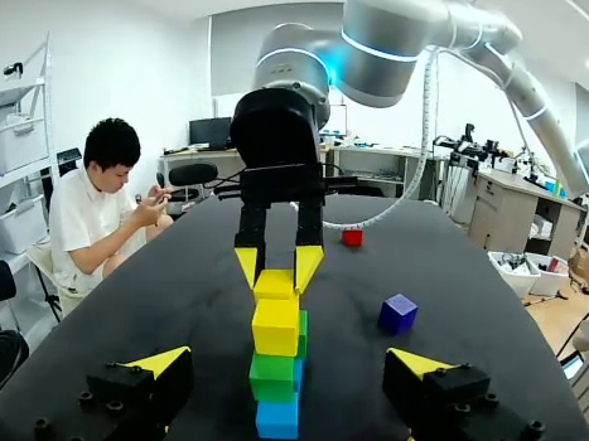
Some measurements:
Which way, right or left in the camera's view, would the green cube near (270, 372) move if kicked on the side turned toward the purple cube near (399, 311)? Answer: Left
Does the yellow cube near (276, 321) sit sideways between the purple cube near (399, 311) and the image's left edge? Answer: Yes
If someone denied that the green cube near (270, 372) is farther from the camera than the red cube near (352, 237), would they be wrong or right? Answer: Right
